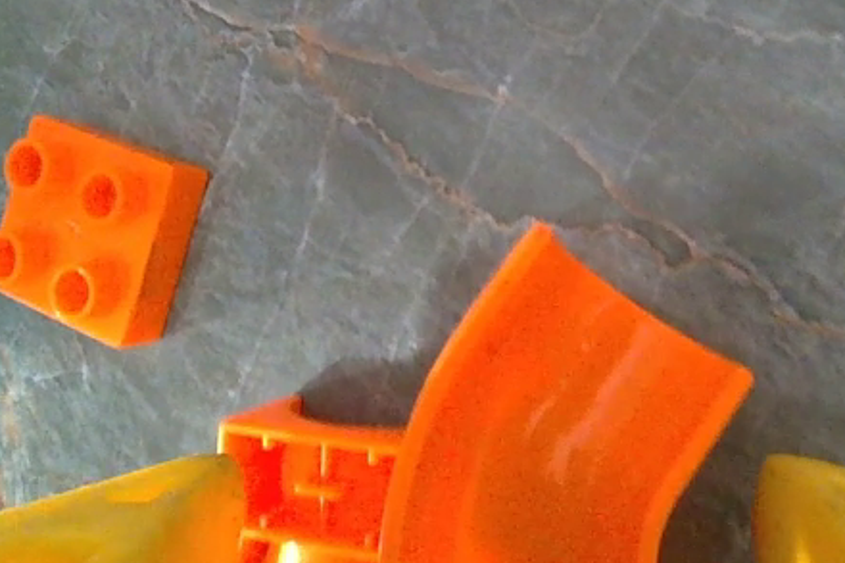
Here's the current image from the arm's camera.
Of the pair the curved orange lego and the square orange brick, the one farther out is the square orange brick.
The square orange brick measures 0.033 m across.
The square orange brick near (87, 225) and the curved orange lego near (548, 465) sit about 0.086 m from each other.
